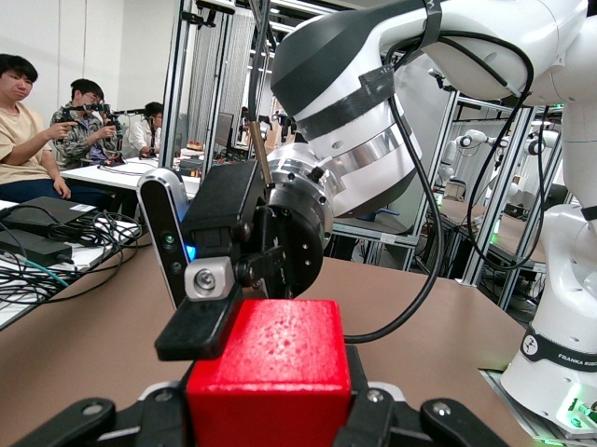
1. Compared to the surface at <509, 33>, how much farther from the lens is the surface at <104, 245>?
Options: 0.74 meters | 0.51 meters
0.74 meters
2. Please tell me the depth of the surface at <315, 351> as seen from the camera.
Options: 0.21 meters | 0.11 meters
0.11 meters
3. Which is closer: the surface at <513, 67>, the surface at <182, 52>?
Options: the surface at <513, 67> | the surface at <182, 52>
the surface at <513, 67>
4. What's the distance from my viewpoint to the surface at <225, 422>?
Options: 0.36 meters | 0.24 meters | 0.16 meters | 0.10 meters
0.10 meters
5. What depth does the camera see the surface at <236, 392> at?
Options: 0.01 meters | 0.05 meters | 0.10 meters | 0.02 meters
0.10 meters
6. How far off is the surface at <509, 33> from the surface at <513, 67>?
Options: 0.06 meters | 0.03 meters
0.03 meters
